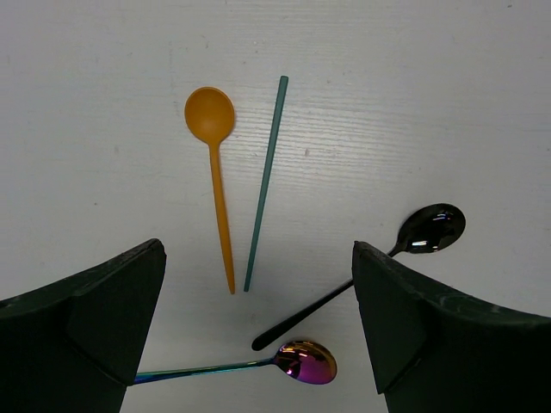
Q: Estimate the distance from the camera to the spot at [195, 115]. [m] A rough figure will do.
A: 0.28
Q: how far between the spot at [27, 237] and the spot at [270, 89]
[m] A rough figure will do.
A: 0.26
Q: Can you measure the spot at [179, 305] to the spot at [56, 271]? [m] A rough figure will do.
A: 0.12
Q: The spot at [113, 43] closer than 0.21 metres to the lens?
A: no
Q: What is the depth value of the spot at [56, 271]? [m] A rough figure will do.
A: 0.31
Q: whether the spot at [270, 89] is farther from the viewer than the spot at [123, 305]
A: yes
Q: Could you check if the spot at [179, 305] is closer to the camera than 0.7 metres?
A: yes
